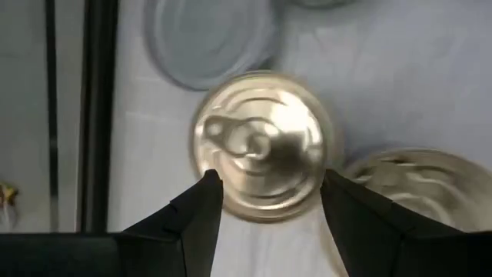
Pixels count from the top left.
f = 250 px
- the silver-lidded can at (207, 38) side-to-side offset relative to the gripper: left: 3.6 centimetres
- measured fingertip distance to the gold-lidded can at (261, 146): 2.5 centimetres
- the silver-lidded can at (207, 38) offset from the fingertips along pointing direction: 7.1 centimetres
